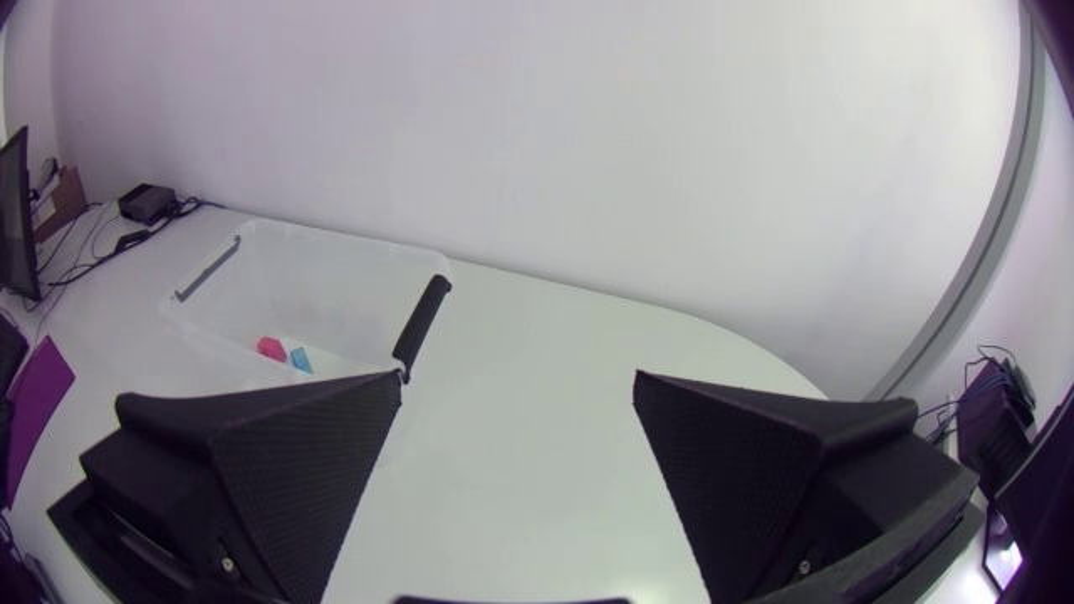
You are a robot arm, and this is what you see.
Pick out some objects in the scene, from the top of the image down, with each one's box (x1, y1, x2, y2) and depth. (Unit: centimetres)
1. clear plastic bin: [161, 218, 451, 389]; 42.2 cm
2. pink object: [257, 337, 287, 362]; 41.1 cm

